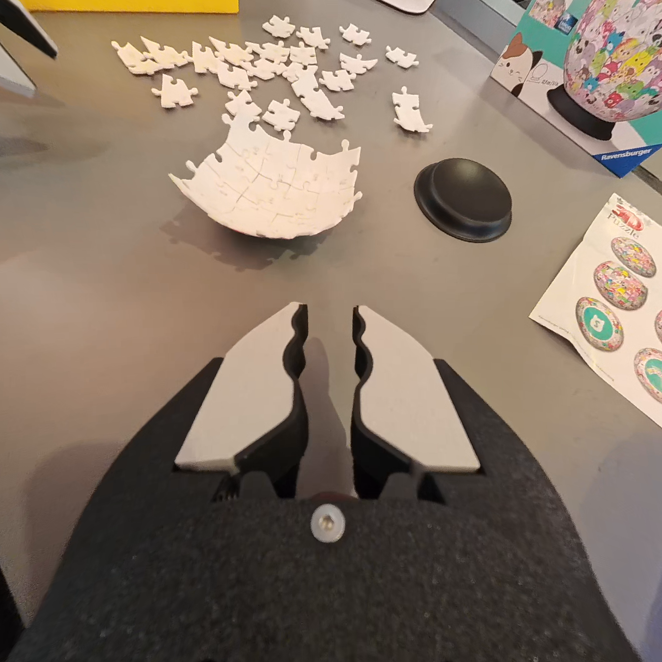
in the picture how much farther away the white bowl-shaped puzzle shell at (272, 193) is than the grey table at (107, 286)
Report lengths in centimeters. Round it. 3
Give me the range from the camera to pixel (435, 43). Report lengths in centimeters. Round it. 34
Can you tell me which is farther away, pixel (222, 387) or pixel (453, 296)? pixel (453, 296)
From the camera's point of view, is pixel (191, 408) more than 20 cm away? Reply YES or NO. NO
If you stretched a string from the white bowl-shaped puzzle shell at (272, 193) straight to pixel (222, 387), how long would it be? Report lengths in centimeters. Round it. 16
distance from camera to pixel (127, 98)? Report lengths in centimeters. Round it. 23
